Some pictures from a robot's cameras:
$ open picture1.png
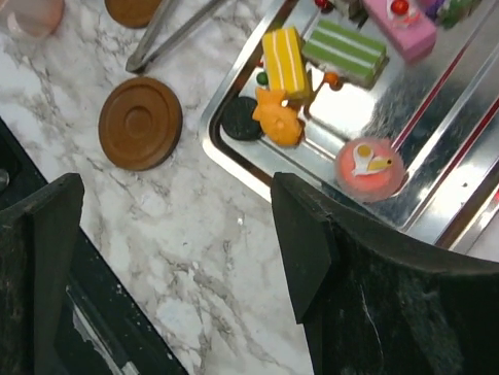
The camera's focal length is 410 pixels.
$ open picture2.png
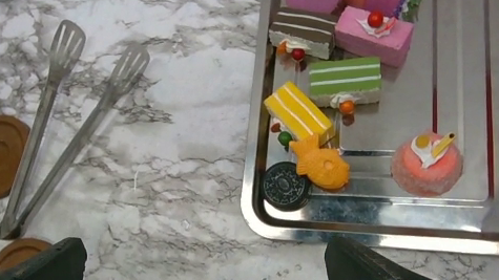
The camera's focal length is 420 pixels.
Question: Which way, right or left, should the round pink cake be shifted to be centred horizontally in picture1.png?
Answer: left

